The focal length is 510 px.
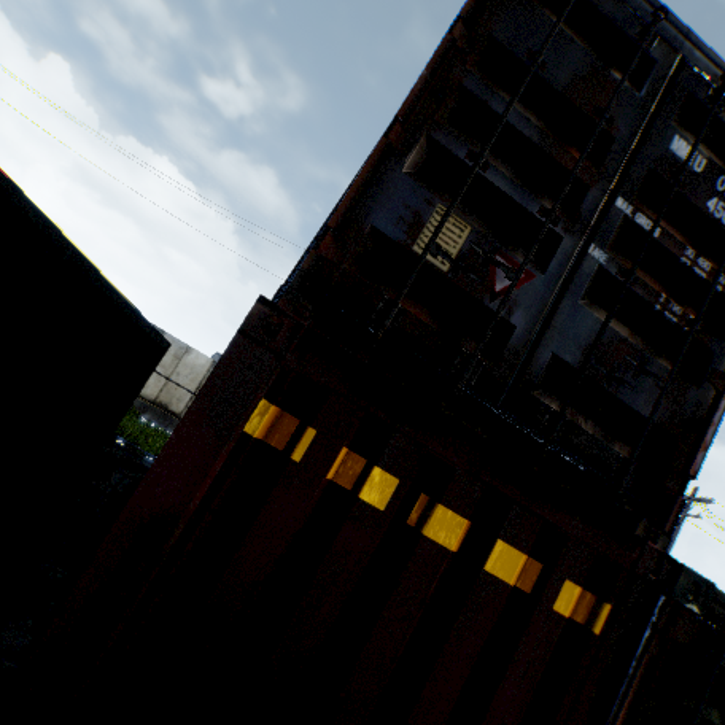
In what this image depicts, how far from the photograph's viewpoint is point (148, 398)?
70.5 feet

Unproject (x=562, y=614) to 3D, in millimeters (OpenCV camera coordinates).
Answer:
(991, 1263, 2573)

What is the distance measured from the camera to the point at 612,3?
315cm

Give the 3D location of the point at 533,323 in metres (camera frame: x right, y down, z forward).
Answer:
(0.95, -0.22, 2.88)

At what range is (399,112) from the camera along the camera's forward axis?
2647 millimetres

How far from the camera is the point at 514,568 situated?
251cm

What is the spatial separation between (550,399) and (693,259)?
4.38 feet

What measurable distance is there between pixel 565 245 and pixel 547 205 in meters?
0.25

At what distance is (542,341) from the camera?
2894 millimetres

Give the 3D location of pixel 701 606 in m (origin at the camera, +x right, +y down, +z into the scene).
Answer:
(1.82, 1.31, 2.79)

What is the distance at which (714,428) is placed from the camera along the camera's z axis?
3134 millimetres

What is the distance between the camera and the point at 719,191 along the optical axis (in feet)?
10.9

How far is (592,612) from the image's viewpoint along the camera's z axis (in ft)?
8.70

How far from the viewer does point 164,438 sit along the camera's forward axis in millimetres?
17601
